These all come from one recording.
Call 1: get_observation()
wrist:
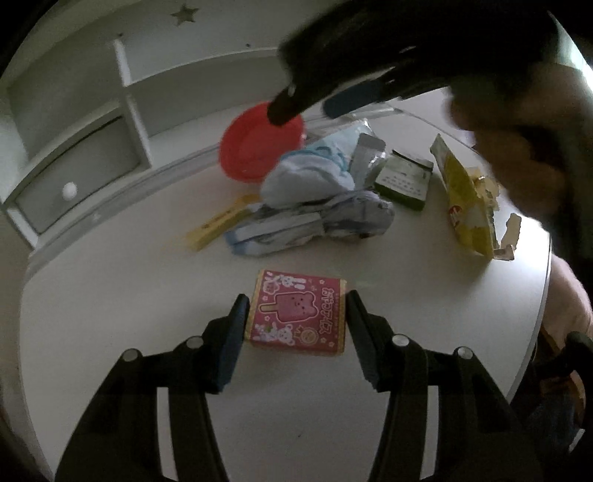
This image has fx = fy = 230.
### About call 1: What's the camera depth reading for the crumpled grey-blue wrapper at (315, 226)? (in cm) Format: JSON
{"estimate_cm": 15.7}

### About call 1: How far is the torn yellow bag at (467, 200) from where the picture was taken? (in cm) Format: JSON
{"estimate_cm": 15.1}

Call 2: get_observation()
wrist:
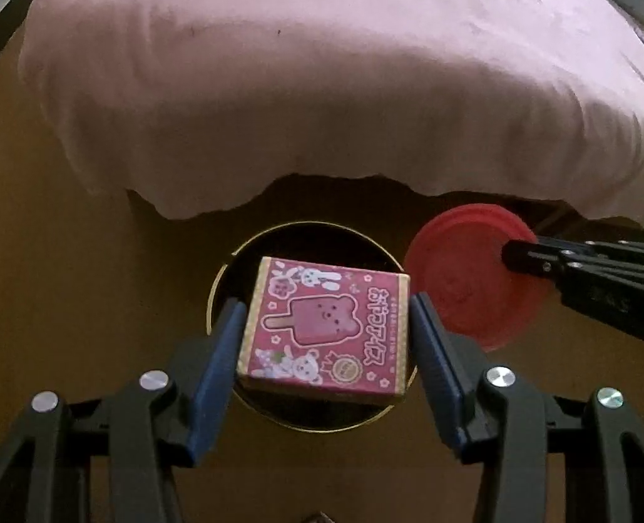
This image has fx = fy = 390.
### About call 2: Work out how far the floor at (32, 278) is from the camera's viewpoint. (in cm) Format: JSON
{"estimate_cm": 54.3}

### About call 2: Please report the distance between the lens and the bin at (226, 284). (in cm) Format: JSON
{"estimate_cm": 40.6}

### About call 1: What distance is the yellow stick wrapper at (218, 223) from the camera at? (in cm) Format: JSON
{"estimate_cm": 17.5}

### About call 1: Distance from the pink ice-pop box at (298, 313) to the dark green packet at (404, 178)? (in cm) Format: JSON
{"estimate_cm": 18.5}

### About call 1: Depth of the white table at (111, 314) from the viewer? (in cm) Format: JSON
{"estimate_cm": 12.9}

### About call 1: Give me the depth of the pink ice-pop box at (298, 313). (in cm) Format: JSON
{"estimate_cm": 10.8}

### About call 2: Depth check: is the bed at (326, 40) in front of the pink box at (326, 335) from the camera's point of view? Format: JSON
{"estimate": false}

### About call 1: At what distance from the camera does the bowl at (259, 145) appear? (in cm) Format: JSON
{"estimate_cm": 19.1}

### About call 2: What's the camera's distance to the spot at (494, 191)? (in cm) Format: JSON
{"estimate_cm": 55.7}

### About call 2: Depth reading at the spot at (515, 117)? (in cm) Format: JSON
{"estimate_cm": 40.2}

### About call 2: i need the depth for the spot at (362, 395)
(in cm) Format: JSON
{"estimate_cm": 10.4}

